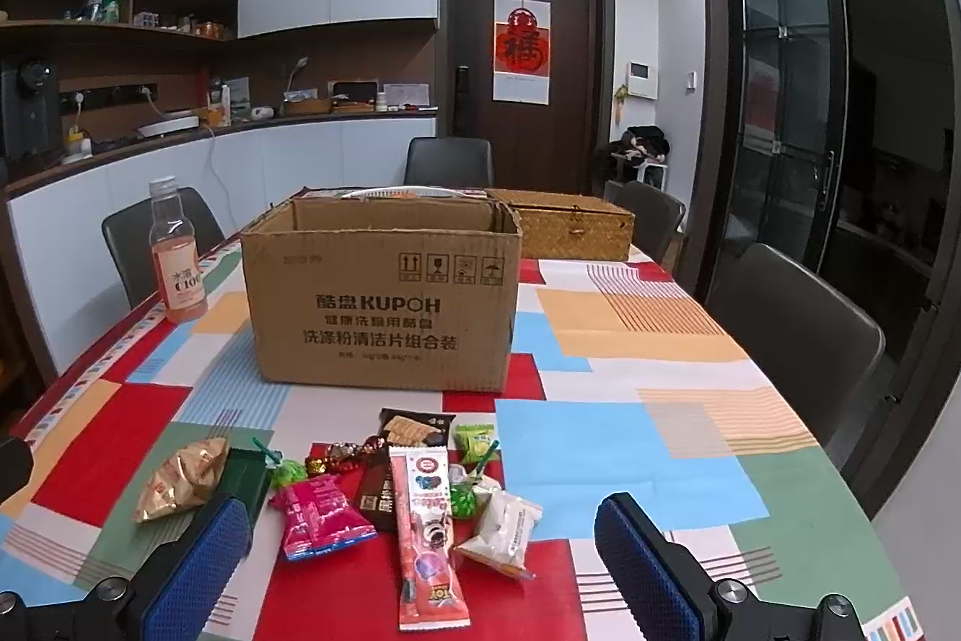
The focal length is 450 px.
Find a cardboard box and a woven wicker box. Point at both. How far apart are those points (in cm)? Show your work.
Cardboard box: at (397, 294), depth ≈ 35.3 cm
Woven wicker box: at (560, 225), depth ≈ 70.6 cm
Offset in the image plane ≈ 31.4 cm
Depth offset = 70.6 - 35.3 = 35.3 cm
Total distance = sqrt(offset in the image plane^2 + depth offset^2) = sqrt(31.4^2 + 35.3^2) = 47.2 cm
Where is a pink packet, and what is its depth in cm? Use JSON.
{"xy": [320, 518], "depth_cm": 25.8}
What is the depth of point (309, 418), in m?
0.375
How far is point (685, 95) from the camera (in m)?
1.611
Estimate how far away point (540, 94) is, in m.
2.174
